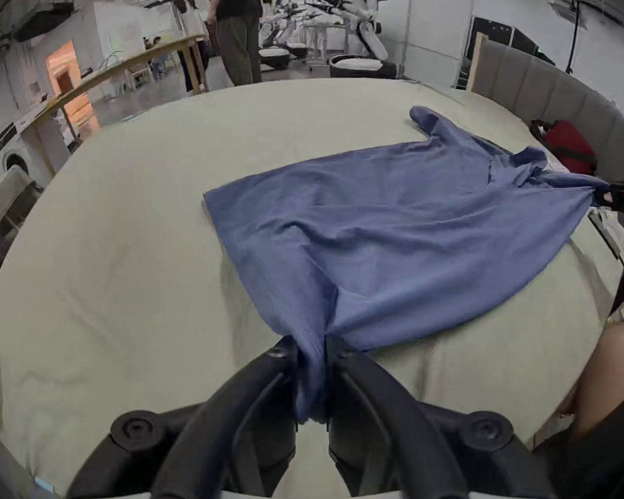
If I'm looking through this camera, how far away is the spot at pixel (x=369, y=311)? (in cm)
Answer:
16.9 cm, roughly.
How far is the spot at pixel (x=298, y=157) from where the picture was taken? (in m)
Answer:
Maybe 0.372 m.
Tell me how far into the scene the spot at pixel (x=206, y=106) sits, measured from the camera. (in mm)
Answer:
The spot at pixel (x=206, y=106) sits about 598 mm away.
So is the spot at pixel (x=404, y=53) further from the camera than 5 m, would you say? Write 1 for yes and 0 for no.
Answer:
0
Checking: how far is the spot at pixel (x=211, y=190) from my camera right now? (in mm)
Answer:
About 310 mm from the camera.
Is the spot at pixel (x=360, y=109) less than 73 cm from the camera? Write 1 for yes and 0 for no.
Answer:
1
